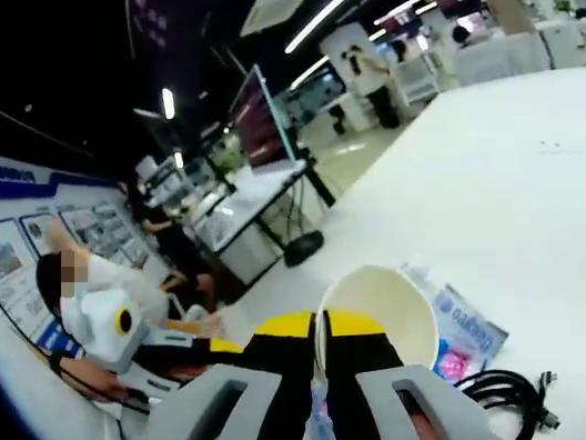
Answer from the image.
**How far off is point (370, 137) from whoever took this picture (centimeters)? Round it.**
332 centimeters

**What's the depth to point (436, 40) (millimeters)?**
2049 millimeters

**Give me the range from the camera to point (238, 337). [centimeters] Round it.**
40 centimeters

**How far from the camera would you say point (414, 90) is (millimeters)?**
2257 millimeters

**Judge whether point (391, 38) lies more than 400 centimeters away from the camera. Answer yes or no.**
no

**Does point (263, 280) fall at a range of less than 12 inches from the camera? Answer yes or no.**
no

